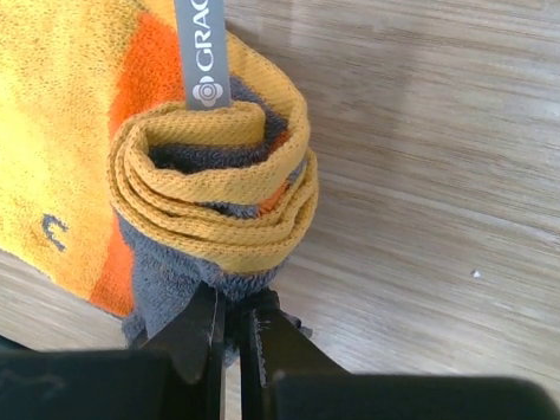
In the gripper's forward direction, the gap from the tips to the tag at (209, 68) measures fifteen millimetres.
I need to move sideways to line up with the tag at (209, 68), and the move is five millimetres to the left.
